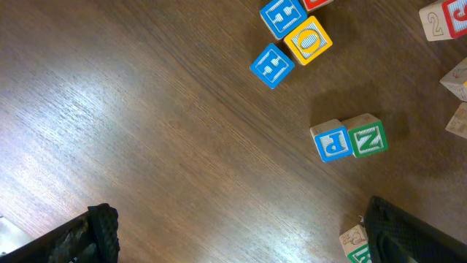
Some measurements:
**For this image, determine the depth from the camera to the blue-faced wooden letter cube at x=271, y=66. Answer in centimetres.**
21.5 cm

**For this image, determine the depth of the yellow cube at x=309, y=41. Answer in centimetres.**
20.5 cm

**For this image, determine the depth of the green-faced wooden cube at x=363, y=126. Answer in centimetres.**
21.7 cm

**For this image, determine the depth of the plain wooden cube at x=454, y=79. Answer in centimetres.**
20.5 cm

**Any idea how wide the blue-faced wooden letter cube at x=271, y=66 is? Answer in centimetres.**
3.0 cm

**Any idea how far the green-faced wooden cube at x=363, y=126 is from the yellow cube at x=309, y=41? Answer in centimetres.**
9.3 cm

